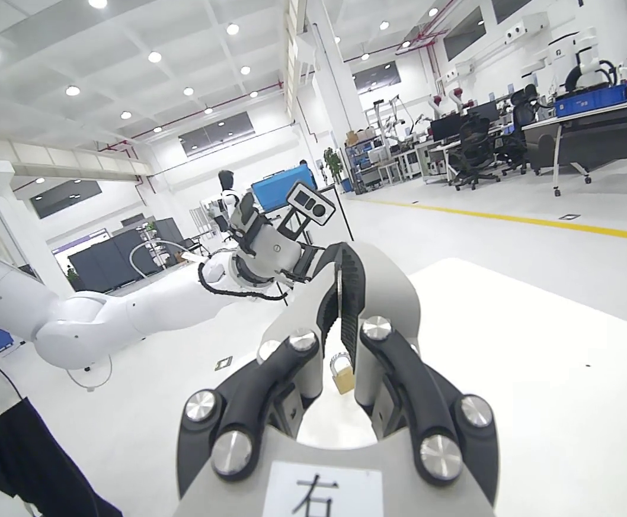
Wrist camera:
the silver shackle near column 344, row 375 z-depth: 42cm
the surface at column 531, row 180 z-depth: 336cm
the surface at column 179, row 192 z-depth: 627cm
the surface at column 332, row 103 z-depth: 474cm
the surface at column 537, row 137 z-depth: 321cm
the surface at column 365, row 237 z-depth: 393cm
